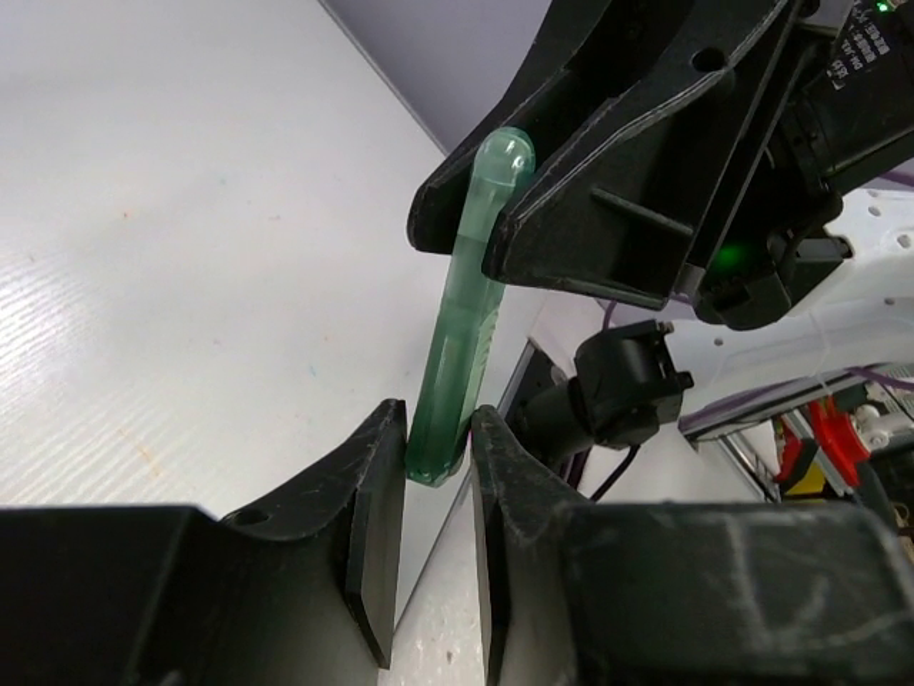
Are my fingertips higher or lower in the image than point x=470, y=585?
higher
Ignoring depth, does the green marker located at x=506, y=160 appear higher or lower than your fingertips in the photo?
higher
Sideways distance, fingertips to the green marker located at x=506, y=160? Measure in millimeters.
15 mm right
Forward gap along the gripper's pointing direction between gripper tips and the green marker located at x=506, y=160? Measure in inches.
0.7 in
